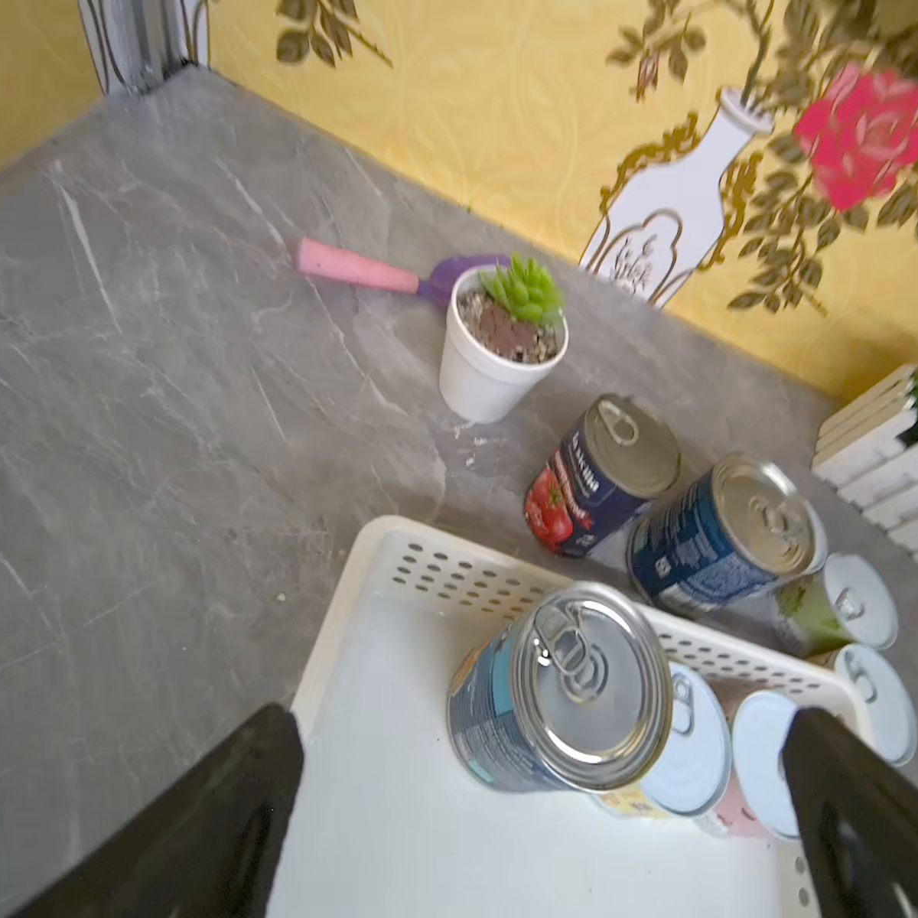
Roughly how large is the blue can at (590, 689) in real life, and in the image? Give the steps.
Actual size ~ 12.3 cm
Opposite edges: (474, 776), (658, 639)
Apparent size = sqrt((658 - 474)**2 + (776 - 639)**2) = 229 px
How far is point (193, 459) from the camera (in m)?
0.324
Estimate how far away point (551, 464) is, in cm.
37.0
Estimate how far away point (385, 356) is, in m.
0.423
